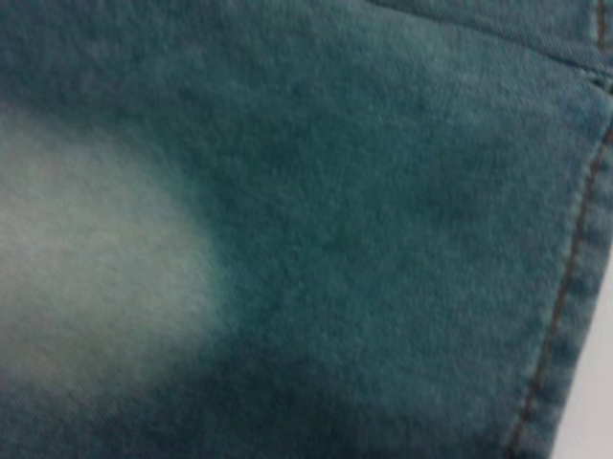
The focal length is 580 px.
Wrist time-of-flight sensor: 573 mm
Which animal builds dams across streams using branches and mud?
The beaver.
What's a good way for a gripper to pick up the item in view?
Pinch a fold of the fabric.
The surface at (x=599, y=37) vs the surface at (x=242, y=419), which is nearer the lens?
The surface at (x=242, y=419).
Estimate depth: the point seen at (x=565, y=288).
20.3 centimeters.
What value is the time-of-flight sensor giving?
The time-of-flight sensor reads 573 mm.
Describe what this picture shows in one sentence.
It is a blurry close-up of blue denim with brown stitching along its right edge, a pale round bright patch on the left and a white surface at the lower right.
